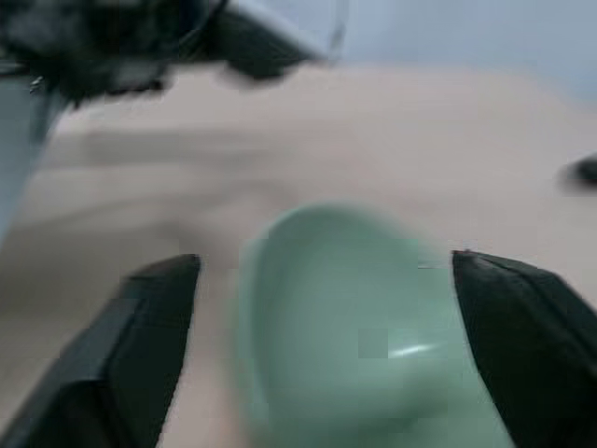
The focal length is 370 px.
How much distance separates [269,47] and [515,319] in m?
0.14

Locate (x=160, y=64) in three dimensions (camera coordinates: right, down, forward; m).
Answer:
(-0.062, -0.074, 0.171)

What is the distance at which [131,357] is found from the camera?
62 millimetres

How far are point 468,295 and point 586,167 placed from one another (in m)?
0.43

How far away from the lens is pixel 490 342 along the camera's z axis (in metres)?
0.08

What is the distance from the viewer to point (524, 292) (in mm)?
71

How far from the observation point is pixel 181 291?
0.09m

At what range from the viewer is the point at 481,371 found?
0.277 feet

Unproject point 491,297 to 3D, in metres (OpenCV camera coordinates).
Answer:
(0.044, 0.016, 0.081)

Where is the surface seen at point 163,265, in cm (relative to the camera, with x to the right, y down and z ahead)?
(-3.1, 1.0, 8.8)

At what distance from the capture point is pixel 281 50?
160mm

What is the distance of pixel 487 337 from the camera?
0.08 m

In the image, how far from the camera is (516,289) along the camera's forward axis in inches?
2.86

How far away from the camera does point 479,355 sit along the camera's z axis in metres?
0.09
